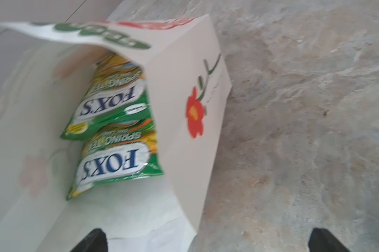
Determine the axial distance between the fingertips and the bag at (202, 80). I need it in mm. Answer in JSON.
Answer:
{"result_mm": 165}
